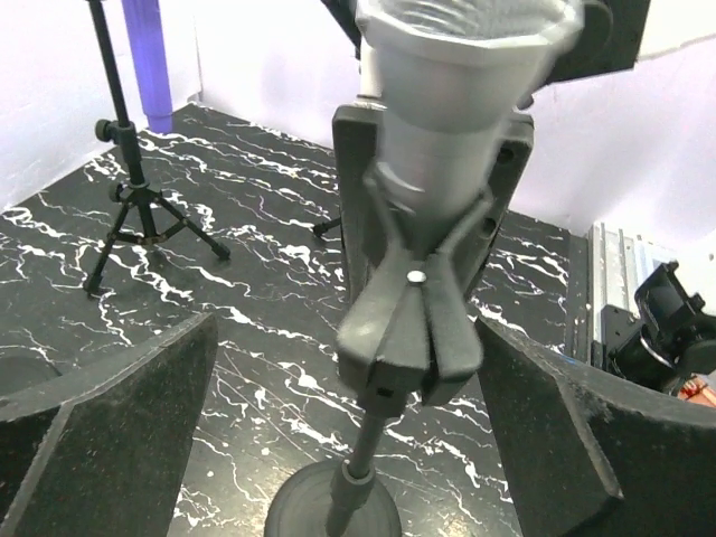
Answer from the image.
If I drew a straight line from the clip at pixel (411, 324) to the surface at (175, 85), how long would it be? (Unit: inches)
Around 31.3 inches.
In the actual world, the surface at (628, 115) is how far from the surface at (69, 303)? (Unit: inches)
Around 29.0 inches.
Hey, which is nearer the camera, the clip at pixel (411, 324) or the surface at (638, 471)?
The surface at (638, 471).
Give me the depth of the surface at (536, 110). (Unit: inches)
Around 24.3 inches.
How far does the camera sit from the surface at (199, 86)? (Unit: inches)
Around 32.6 inches.
